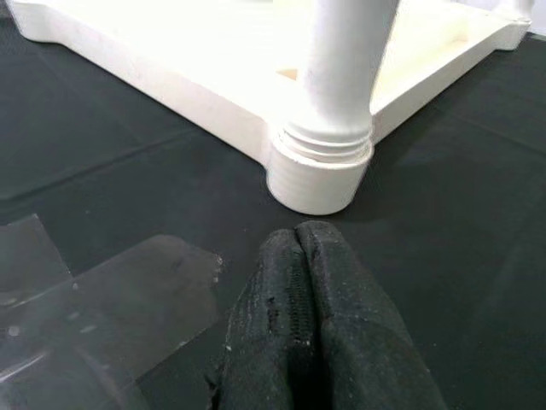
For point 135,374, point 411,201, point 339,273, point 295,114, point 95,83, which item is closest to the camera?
point 339,273

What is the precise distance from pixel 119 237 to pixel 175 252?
3.6 cm

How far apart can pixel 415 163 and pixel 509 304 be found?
0.412ft

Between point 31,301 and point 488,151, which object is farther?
point 488,151

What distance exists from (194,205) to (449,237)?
164mm

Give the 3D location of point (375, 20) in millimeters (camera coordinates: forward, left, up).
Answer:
(154, -44, 82)

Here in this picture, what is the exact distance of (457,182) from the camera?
0.264 metres

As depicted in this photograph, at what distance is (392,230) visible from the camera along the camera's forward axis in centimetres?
22.0

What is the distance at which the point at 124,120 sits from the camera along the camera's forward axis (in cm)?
28.8

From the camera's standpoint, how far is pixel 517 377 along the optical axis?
158 millimetres

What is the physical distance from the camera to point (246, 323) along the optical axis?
0.064 m

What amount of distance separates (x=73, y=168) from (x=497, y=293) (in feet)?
0.925

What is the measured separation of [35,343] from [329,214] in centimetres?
17.0

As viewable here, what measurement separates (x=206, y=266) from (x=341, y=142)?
101 mm

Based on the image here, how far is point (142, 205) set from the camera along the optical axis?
220mm

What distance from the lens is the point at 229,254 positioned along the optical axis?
197 millimetres

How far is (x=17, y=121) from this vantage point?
0.916 feet

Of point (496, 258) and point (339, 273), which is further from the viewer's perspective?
point (496, 258)

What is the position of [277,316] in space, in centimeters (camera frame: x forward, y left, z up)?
(6.1, 0.0, -2.0)

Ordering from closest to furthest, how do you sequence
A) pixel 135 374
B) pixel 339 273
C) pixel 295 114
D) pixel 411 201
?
pixel 339 273 → pixel 135 374 → pixel 295 114 → pixel 411 201

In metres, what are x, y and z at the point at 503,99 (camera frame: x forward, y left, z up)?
(0.383, -0.252, 0.115)

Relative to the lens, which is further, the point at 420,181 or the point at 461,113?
the point at 461,113

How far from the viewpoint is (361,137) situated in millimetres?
196
